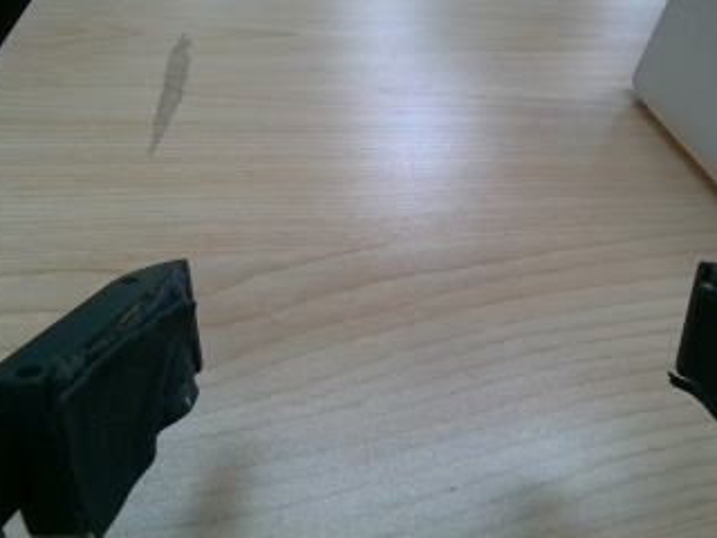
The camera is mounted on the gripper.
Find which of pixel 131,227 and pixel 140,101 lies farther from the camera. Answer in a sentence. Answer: It's pixel 140,101.
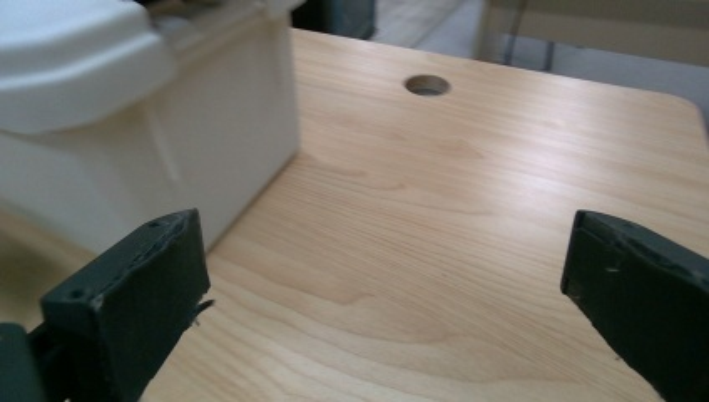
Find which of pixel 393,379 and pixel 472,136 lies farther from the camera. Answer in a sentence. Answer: It's pixel 472,136.
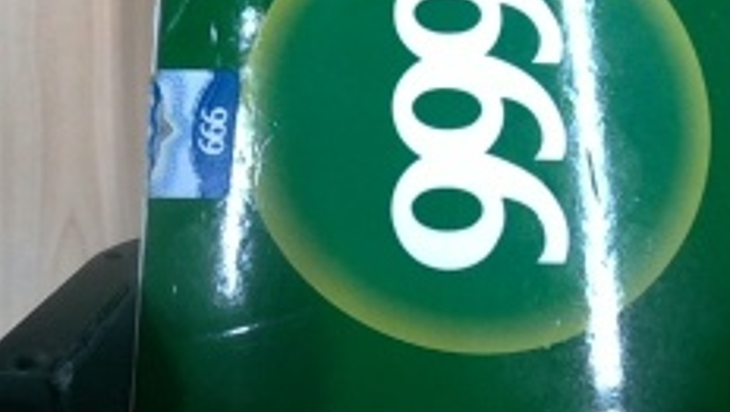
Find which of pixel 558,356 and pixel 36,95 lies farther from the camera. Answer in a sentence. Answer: It's pixel 36,95.
